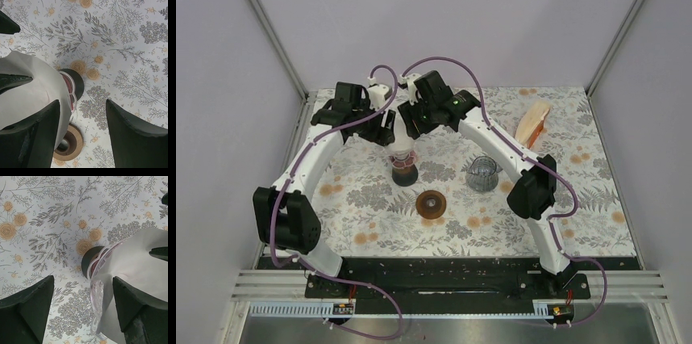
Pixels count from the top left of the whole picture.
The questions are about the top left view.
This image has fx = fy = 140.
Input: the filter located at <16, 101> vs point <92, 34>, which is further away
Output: Point <92, 34>
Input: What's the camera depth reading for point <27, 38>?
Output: 14.0 inches
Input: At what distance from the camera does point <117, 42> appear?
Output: 13.1 inches
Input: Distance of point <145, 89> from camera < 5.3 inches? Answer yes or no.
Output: No
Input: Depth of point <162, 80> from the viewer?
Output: 12.8 inches
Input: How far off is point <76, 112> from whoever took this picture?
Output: 13.9 inches
